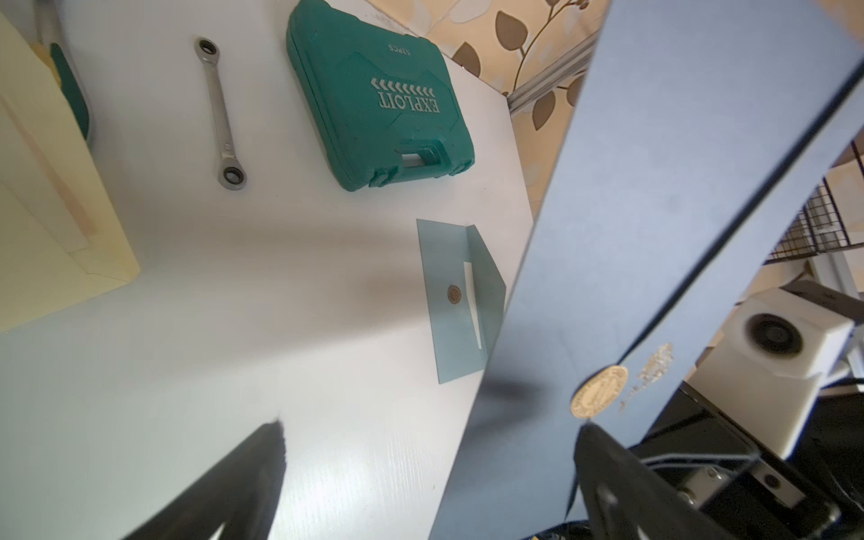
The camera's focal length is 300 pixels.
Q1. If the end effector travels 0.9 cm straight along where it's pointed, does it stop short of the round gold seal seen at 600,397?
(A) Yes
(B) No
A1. A

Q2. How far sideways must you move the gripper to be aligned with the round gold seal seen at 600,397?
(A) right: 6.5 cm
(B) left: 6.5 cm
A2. A

